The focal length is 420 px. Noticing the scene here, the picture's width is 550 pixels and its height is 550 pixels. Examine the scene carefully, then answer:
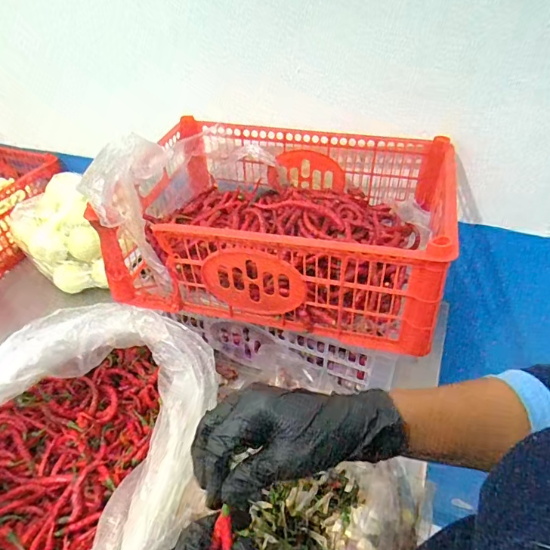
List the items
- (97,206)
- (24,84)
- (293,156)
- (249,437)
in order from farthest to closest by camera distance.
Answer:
(24,84) > (293,156) > (97,206) > (249,437)

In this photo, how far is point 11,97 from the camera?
0.816 metres

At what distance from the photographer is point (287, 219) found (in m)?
0.525

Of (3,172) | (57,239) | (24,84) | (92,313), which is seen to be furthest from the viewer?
(3,172)

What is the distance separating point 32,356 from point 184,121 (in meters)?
0.381

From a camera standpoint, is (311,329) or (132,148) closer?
(132,148)

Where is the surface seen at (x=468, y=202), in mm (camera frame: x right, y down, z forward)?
(288, -108, 632)

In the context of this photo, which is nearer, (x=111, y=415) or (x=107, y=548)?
(x=107, y=548)

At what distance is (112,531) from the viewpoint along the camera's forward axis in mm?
338

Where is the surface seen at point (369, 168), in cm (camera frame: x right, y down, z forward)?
(14.5, -16.4, 65.0)

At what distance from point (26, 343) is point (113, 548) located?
0.240 m

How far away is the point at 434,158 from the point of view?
59.7 cm

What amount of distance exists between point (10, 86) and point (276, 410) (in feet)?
2.770

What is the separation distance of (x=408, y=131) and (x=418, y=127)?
17 millimetres

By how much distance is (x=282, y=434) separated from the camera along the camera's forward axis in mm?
284

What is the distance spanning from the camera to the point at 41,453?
47.8 centimetres

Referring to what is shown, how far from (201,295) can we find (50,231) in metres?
0.368

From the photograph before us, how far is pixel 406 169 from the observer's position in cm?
63.6

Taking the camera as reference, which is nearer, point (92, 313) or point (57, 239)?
point (92, 313)

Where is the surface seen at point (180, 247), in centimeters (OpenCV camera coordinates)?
(-10.6, -3.1, 47.4)

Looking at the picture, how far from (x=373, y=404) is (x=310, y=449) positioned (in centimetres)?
5.8

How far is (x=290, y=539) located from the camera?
0.388m

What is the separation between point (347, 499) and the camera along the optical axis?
416mm
